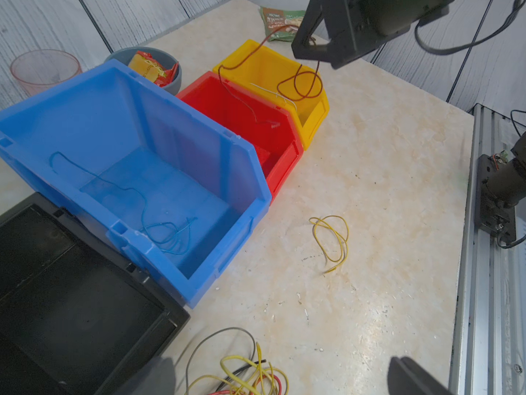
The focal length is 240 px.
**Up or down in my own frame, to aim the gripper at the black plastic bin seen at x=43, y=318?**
down

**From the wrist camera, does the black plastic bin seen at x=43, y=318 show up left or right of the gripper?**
left

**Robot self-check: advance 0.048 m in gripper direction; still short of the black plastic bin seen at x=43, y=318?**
yes

